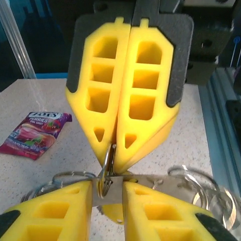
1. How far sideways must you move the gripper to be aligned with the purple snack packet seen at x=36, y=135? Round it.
left: 17cm
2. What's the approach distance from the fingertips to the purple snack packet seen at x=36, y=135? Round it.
33cm
